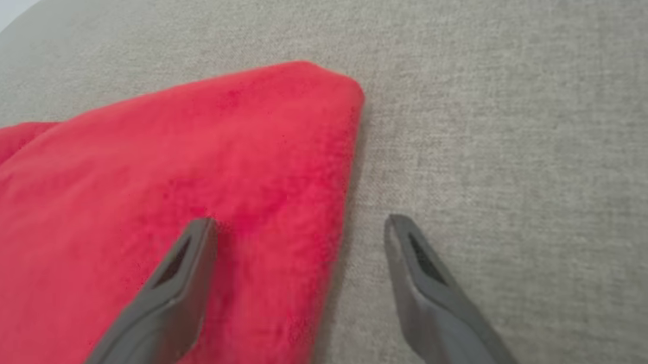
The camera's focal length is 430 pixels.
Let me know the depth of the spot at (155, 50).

That's 8.2 inches.

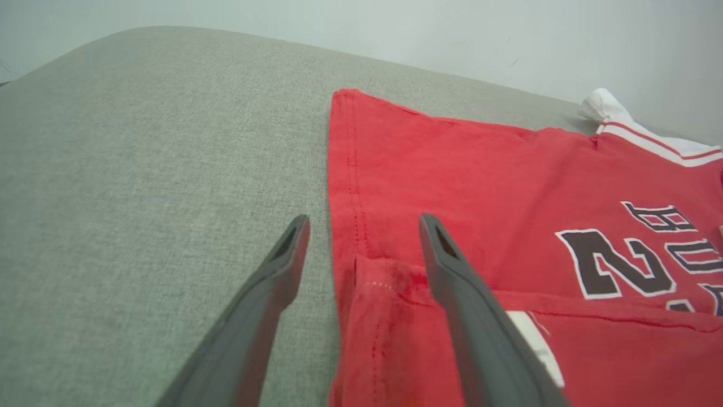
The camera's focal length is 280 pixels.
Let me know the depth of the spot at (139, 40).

That's 10.3 inches.

